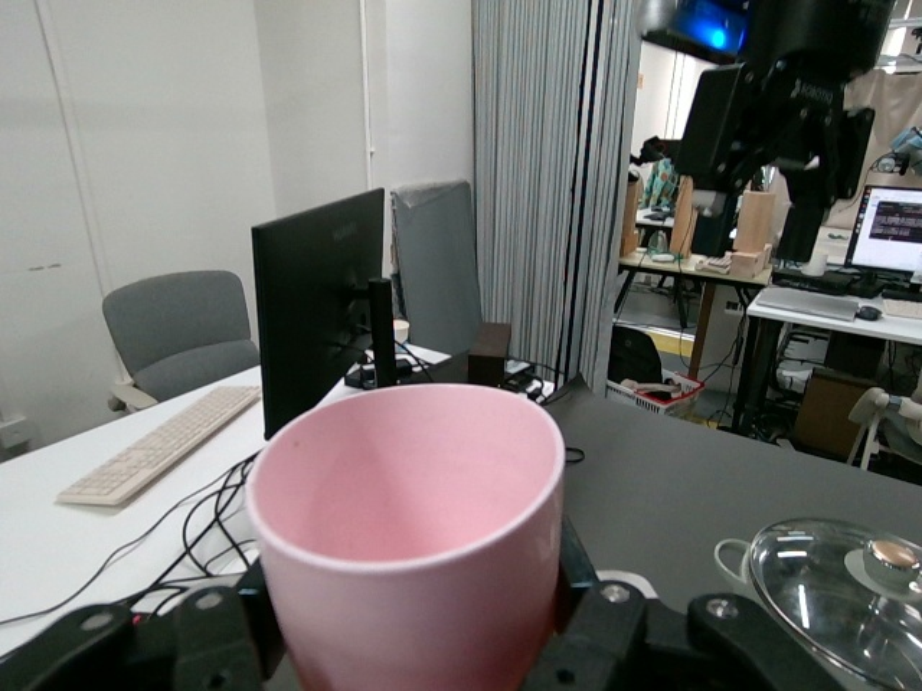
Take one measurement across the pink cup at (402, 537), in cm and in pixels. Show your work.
Physical size ≈ 5.7 cm
Endpoints: (260, 537), (558, 537)
Apparent size = 558 - 260 = 298 px
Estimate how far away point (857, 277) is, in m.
2.232
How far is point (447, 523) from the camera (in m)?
0.157
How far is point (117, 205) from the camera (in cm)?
208.1
